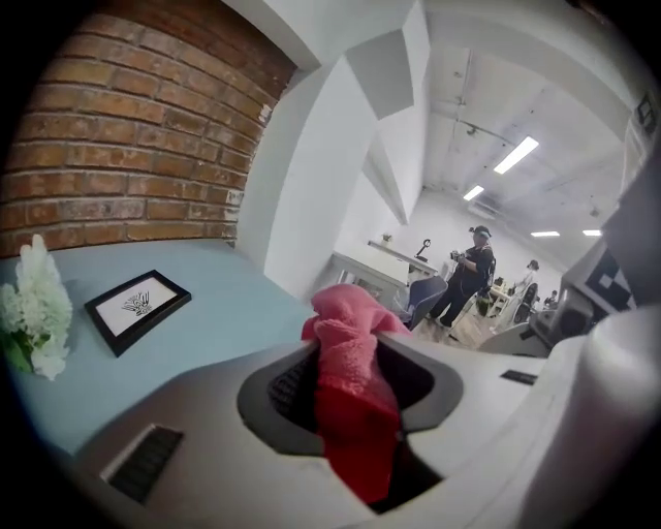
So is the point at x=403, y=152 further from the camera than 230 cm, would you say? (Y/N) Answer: N
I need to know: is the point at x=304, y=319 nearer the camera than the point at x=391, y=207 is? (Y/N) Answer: Y
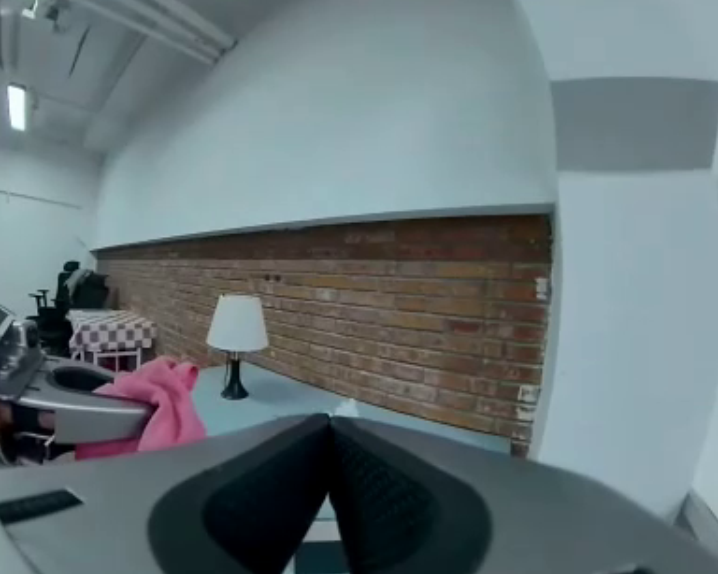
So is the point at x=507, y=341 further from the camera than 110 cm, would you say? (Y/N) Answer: N
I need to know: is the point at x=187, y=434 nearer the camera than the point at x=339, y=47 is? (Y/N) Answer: Y
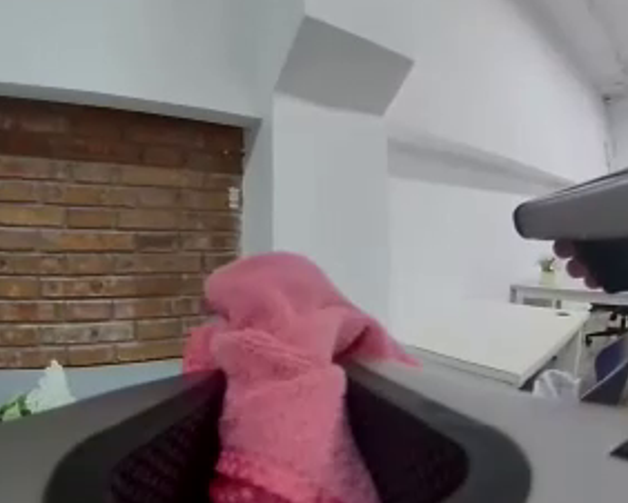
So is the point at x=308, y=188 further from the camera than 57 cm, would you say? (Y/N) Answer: Y
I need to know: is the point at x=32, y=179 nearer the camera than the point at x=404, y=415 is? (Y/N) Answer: N
